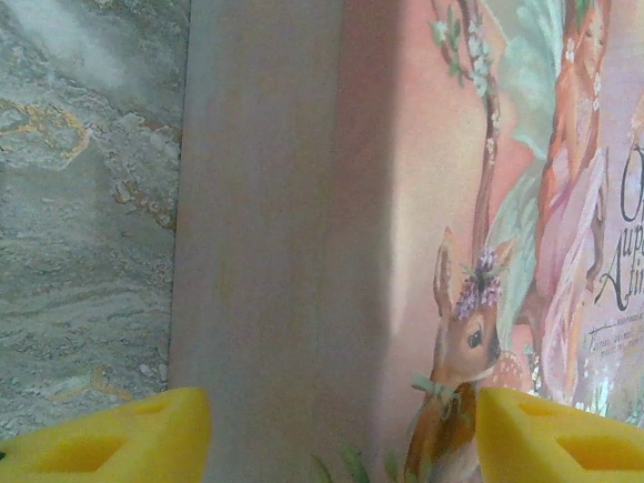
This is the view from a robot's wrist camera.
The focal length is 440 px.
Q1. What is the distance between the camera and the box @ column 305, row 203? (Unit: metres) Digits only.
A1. 0.087

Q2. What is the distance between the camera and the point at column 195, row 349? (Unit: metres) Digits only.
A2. 0.120

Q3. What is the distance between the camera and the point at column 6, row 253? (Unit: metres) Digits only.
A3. 0.106

